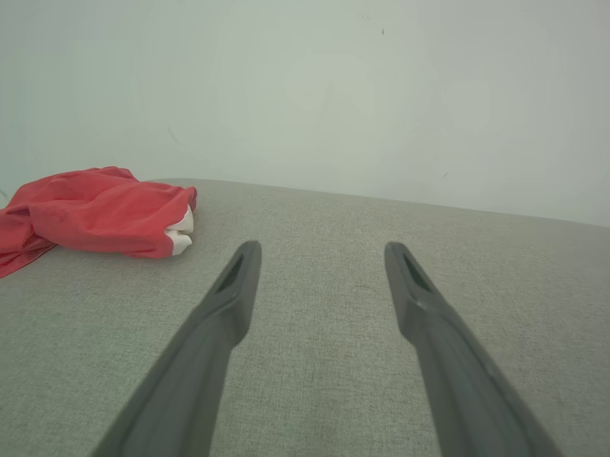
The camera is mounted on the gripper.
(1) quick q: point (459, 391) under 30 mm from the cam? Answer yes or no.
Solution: no
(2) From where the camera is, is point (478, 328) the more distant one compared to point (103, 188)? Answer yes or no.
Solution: no
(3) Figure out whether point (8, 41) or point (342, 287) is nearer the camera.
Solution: point (342, 287)
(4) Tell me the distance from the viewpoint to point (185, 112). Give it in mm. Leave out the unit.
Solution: 632
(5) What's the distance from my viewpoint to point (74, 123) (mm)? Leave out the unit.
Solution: 662
